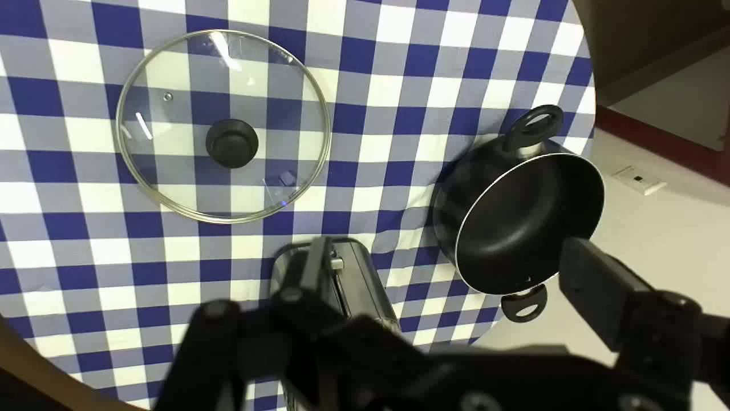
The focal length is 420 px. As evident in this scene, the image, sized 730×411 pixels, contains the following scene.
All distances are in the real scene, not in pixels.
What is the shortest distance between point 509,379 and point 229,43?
47.0 centimetres

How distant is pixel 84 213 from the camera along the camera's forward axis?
51.4 cm

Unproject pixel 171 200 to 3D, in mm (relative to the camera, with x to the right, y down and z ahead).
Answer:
(-246, -7, 534)

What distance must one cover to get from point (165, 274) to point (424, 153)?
0.40 metres

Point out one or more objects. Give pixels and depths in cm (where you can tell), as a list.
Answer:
- lever (337,262)
- toaster (365,285): 54.8 cm

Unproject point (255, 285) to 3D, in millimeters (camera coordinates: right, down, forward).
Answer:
(-166, 121, 637)

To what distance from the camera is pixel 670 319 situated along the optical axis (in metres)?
0.11

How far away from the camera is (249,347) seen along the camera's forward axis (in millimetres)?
106

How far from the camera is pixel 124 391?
67.0 cm

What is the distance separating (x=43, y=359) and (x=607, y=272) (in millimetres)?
976

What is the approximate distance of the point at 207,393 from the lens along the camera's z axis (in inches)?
3.14

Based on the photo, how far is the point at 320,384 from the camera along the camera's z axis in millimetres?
102

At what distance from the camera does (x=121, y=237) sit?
542 millimetres

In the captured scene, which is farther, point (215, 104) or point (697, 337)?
point (215, 104)

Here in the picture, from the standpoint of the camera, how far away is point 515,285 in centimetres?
65.2

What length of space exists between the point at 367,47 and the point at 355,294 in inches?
12.03

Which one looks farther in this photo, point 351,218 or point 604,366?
point 351,218

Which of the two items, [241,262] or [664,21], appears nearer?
[241,262]
